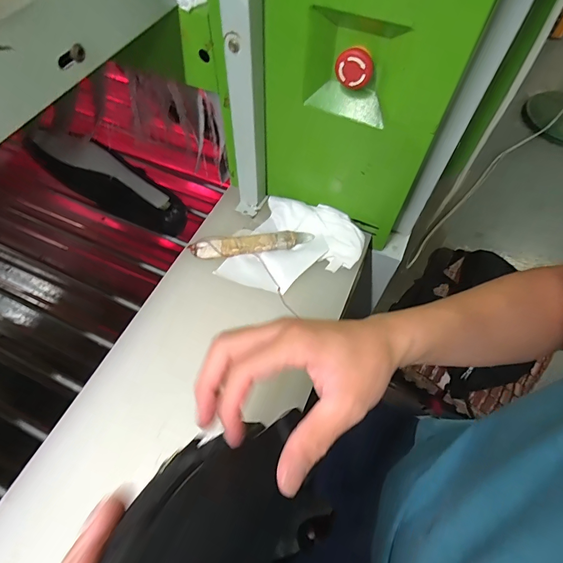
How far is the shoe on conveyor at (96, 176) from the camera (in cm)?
60.2
